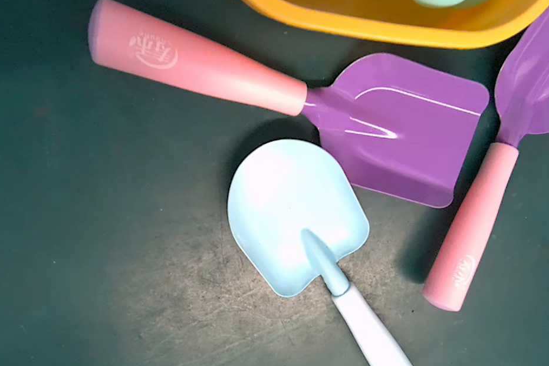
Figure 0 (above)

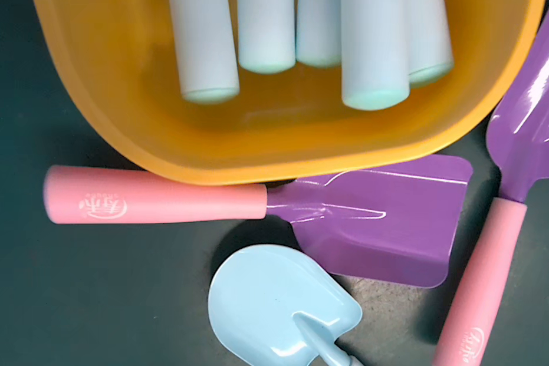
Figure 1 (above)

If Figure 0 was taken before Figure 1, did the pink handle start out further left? yes
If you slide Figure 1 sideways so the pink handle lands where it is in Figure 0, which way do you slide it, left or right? left
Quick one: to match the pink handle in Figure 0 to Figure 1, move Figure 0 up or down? down
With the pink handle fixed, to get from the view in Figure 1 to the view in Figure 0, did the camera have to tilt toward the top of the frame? no
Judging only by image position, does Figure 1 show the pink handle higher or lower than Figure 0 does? lower
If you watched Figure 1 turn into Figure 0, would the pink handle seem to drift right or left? left
